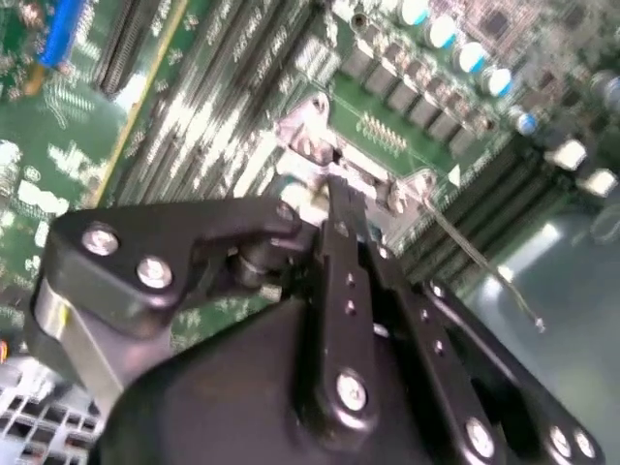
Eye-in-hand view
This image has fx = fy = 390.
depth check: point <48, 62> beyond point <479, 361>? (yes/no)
Yes.
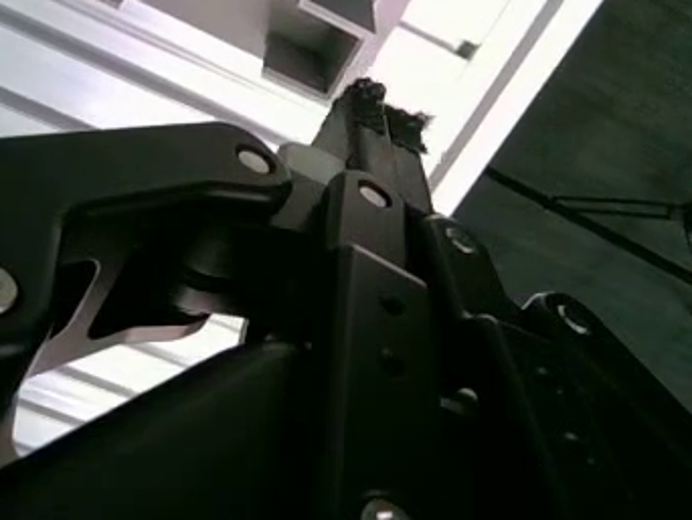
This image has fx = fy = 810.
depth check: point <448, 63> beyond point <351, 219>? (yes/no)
Yes.
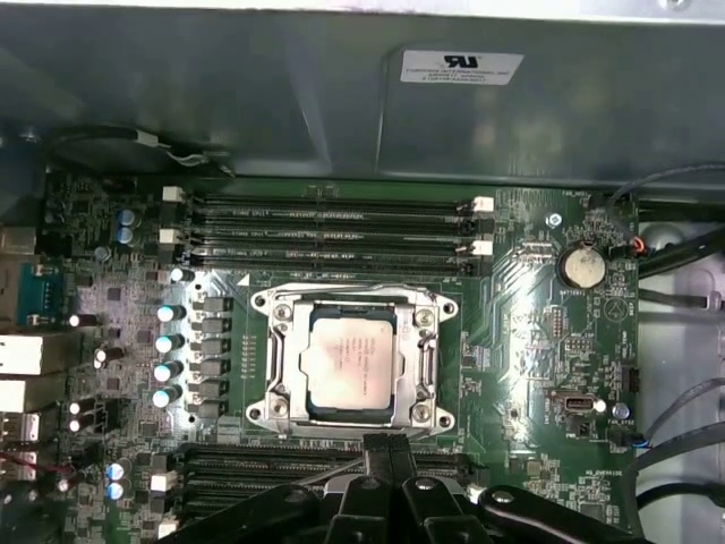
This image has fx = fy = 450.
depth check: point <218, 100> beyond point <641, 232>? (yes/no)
No.
